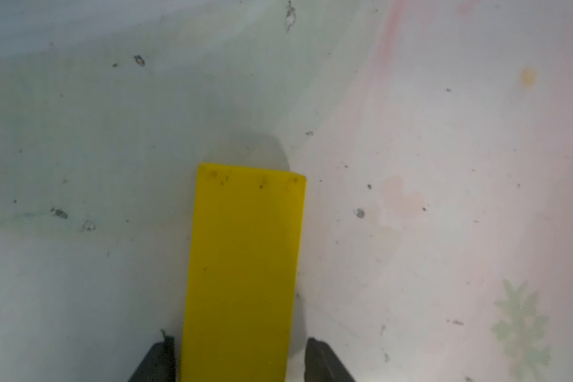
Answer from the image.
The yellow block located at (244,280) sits 8 cm from the camera.
